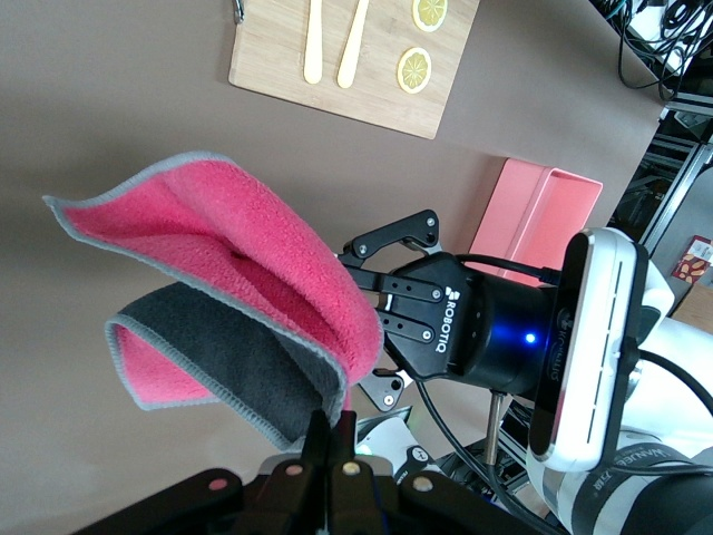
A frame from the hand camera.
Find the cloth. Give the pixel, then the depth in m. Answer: column 245, row 284, 0.152m
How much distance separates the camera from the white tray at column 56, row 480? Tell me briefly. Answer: I don't see a white tray.
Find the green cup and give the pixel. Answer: I don't see a green cup.
